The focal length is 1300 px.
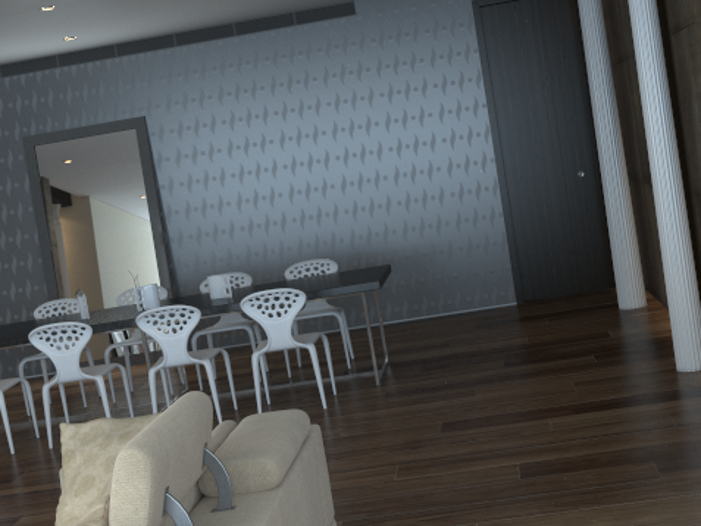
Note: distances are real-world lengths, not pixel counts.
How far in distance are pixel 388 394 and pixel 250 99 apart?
4476mm

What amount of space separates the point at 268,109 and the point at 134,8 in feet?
7.51

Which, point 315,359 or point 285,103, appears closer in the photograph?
point 315,359

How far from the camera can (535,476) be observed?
19.5 feet

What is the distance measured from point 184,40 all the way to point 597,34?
3919 millimetres

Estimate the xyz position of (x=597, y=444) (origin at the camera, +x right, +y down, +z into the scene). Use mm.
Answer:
(1207, 888, 6357)

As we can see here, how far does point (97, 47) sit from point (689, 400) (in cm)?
730

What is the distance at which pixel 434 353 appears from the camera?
1003 cm

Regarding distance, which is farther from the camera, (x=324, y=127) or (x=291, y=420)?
(x=324, y=127)

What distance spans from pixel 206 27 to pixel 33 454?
5.05 meters

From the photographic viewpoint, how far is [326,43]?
12.1 meters

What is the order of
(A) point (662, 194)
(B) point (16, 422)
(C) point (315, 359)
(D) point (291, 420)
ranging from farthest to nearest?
(B) point (16, 422), (C) point (315, 359), (A) point (662, 194), (D) point (291, 420)

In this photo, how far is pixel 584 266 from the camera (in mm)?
12135

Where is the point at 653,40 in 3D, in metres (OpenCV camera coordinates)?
(1.75, -1.29, 7.60)

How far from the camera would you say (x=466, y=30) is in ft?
39.2

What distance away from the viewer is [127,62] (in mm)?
12268

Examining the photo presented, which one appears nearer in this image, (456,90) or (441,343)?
(441,343)

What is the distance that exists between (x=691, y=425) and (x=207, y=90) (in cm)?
696

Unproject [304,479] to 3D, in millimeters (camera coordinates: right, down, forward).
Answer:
(-156, 744, 4448)

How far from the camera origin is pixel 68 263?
12369 mm

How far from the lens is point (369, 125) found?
39.7ft

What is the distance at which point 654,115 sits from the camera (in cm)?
764

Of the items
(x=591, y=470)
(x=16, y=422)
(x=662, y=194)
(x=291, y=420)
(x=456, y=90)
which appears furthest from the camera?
(x=456, y=90)
